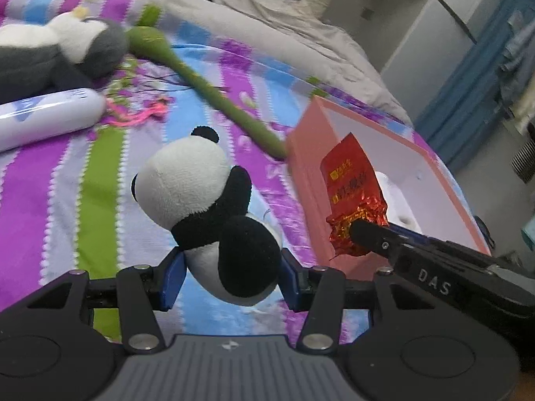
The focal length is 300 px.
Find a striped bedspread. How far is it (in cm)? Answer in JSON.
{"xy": [3, 223], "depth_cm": 23.7}
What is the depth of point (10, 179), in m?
0.263
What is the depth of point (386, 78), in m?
1.863
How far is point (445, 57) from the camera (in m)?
1.726
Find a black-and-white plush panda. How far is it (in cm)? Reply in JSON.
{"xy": [187, 188], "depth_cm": 14.2}
